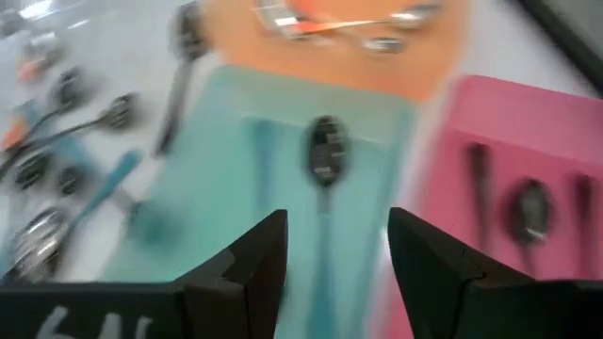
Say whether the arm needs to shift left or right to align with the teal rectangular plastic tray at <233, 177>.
Left, judging by the image.
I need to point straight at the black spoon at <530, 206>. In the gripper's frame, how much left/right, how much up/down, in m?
It's 0.179 meters right and 0.061 meters down.
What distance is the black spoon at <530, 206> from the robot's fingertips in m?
Something like 0.231 meters.
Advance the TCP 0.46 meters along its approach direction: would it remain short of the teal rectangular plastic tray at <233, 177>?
no
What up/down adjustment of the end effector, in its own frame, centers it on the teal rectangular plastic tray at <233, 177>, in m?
Move 0.058 meters down.
